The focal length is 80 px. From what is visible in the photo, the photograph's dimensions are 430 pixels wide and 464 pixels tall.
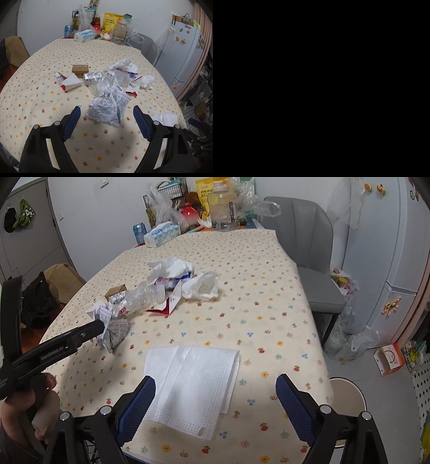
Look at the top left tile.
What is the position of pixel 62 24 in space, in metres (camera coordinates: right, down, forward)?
(-0.577, -0.802, 0.745)

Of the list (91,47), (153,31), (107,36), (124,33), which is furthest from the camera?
(153,31)

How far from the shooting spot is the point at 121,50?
0.486 meters

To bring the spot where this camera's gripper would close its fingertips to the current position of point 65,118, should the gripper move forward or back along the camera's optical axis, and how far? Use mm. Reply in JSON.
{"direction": "back", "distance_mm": 53}

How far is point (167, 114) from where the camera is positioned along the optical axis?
175 mm

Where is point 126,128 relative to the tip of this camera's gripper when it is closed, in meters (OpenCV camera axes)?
(0.041, 0.052, 0.014)

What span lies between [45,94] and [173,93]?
154.2 centimetres

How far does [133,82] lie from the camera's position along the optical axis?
237 millimetres

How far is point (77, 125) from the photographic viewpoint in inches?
5.16

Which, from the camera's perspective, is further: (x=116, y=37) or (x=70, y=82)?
(x=116, y=37)

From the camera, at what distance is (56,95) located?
0.542ft

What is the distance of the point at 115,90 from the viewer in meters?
0.130

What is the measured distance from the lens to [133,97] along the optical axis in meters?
0.212

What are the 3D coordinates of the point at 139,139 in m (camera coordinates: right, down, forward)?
(0.068, 0.109, 0.130)

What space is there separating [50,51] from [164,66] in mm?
1446

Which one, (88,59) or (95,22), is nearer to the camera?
(88,59)

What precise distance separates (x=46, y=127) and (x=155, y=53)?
48.28 inches

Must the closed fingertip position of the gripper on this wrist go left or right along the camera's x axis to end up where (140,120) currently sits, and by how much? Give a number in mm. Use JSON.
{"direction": "right", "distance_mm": 41}

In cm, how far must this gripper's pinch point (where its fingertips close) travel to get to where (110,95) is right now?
2.2

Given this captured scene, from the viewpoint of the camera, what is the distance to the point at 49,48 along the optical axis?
0.354 meters

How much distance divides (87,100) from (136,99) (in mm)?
124

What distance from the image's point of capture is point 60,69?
0.236 metres

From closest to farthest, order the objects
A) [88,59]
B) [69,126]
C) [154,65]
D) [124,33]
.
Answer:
[69,126] → [88,59] → [124,33] → [154,65]

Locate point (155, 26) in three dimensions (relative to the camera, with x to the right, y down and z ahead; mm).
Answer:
(733, -874, 810)

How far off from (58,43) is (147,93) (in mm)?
575

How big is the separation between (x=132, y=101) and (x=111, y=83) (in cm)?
7.3

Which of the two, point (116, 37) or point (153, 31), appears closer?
point (116, 37)
